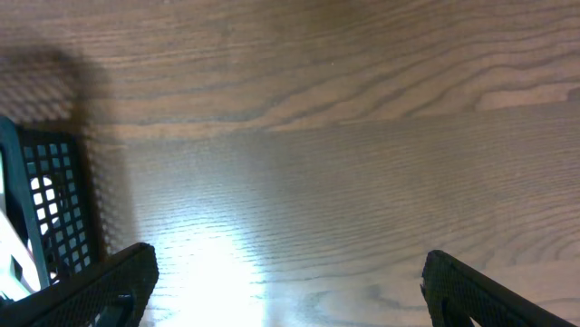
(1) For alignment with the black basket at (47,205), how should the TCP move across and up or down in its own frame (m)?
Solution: 0.195 m left and 0.059 m down
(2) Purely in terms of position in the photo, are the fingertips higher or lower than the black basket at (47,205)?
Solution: Lower
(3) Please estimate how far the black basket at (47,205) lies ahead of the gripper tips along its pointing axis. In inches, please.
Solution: About 5.0 in
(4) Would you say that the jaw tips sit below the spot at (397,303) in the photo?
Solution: No
